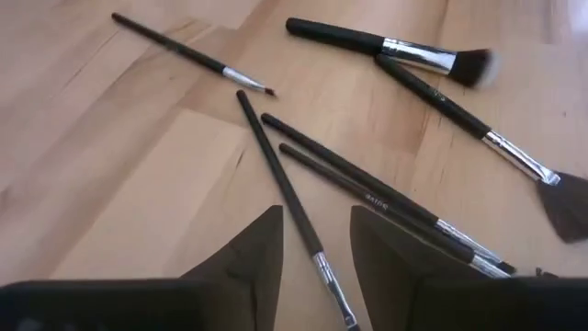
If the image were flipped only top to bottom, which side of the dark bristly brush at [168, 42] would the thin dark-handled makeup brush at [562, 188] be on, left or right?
right

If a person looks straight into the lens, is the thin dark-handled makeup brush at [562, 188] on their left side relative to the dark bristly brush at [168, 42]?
yes

